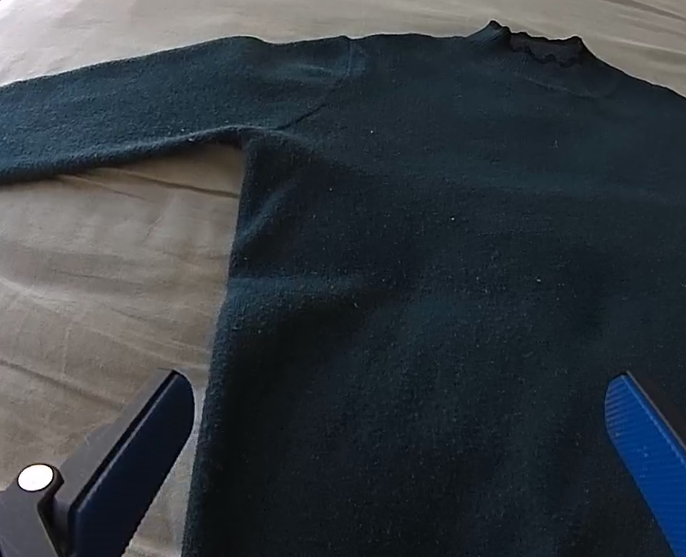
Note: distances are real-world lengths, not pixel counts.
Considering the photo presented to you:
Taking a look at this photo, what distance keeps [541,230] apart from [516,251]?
0.026 m

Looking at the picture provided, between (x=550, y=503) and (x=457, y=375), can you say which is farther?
(x=457, y=375)

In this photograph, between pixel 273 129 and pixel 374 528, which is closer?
pixel 374 528

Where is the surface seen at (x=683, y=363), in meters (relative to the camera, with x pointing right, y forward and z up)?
(0.187, 0.230, -0.053)

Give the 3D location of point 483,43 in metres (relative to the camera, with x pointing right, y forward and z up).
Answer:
(0.130, 0.422, 0.221)

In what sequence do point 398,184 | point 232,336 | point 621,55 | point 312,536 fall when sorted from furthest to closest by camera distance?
point 621,55, point 398,184, point 232,336, point 312,536

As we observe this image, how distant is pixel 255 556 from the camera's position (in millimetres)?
173

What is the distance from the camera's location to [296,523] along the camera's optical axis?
0.183 metres

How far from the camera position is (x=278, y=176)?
0.963 feet

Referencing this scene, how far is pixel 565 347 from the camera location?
0.238 metres

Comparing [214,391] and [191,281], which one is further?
[191,281]

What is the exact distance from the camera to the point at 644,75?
45.4 centimetres

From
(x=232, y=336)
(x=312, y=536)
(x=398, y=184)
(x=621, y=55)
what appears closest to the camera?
(x=312, y=536)

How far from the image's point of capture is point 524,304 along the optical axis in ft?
0.829

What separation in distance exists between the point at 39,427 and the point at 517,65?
0.454 m

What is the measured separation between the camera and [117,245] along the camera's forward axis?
0.857ft

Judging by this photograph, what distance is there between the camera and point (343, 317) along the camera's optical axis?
0.791ft

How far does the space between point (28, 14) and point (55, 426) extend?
20.17 inches

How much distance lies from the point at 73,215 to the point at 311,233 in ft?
0.483

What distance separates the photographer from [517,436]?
0.209 metres

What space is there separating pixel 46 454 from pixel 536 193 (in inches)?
12.48

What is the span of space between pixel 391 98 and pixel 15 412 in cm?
31.8

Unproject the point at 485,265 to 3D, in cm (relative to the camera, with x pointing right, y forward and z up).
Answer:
(7.8, 26.8, 0.7)
